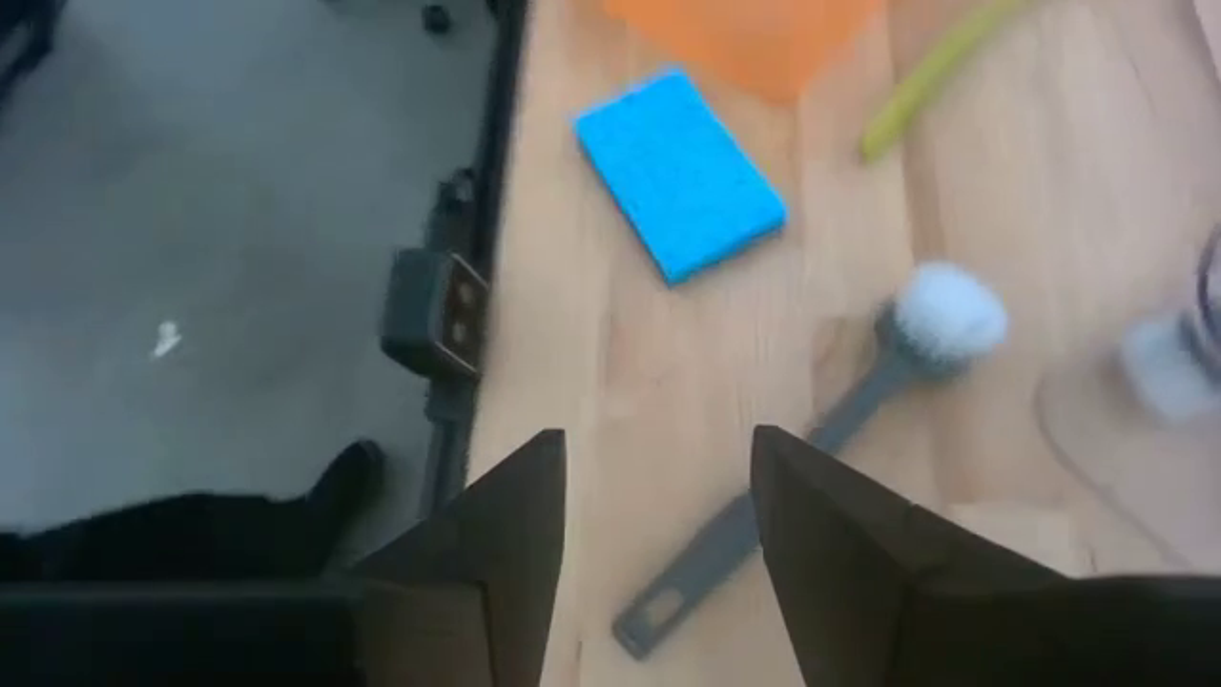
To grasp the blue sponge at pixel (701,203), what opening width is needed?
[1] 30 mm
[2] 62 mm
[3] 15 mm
[2] 62 mm
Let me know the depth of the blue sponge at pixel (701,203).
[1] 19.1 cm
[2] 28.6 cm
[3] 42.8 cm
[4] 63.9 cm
[2] 28.6 cm
